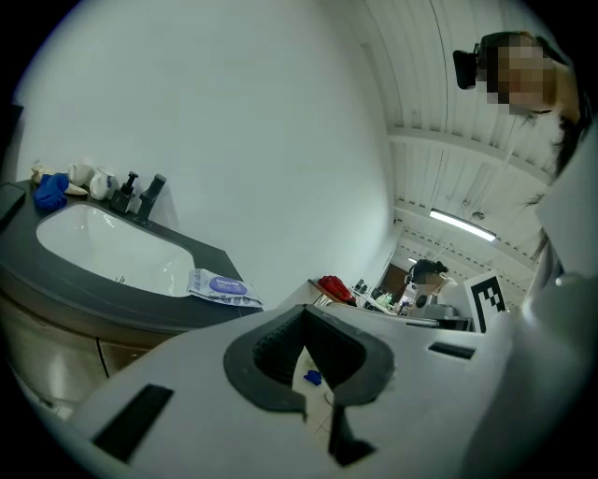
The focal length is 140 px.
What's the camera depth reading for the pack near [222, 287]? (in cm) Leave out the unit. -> 35.1
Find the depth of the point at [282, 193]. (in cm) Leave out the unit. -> 81.2
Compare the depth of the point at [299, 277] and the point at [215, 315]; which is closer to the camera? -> point at [215, 315]
